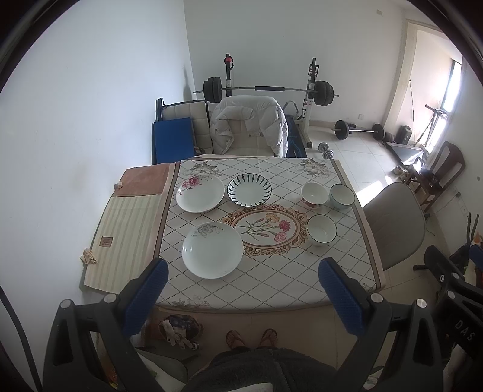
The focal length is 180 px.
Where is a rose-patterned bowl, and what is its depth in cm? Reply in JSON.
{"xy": [314, 195], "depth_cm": 74.3}
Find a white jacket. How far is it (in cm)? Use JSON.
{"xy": [262, 115], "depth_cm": 120.3}
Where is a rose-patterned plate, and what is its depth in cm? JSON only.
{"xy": [200, 194], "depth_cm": 76.7}
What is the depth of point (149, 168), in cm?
88.4
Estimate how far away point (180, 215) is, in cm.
70.2
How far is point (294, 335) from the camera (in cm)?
95.6
